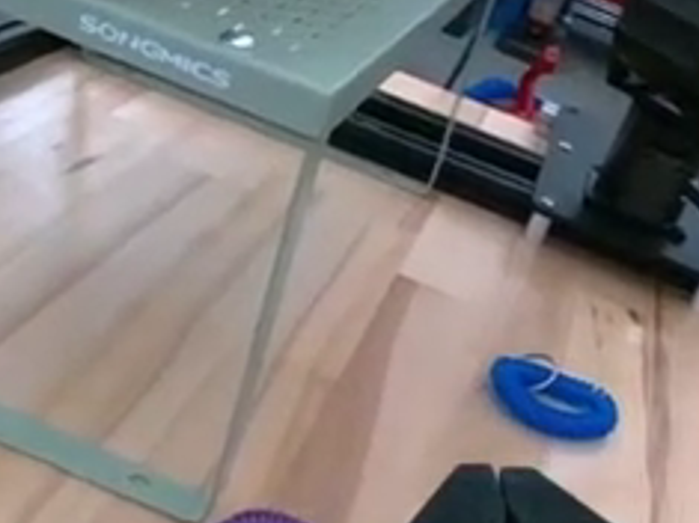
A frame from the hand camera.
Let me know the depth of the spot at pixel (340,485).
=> 343 mm, roughly.
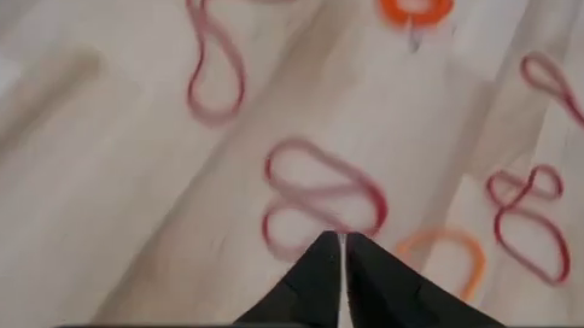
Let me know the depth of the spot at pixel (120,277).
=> 179 mm, roughly.
